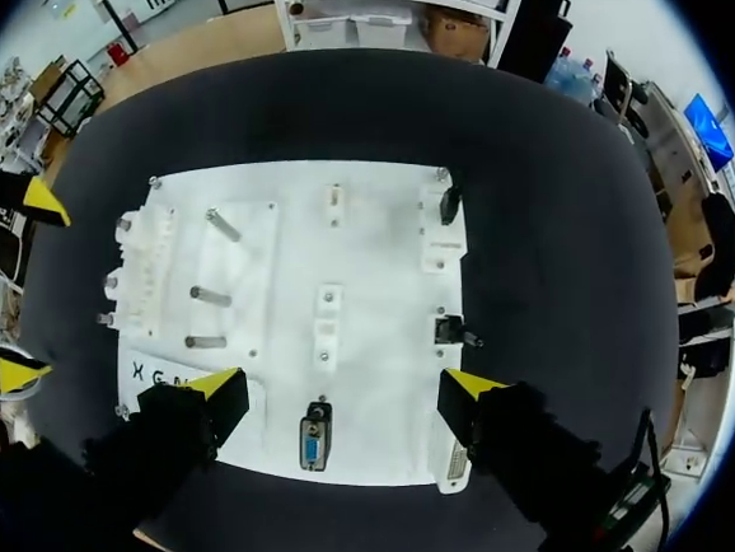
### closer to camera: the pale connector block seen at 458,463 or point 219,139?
The pale connector block seen at 458,463

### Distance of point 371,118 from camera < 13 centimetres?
Nope

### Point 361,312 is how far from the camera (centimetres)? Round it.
Roughly 18 centimetres

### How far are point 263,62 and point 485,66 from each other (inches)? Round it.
Roughly 12 inches

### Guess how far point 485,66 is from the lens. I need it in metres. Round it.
Roughly 0.27 metres

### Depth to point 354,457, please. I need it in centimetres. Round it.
Roughly 16 centimetres

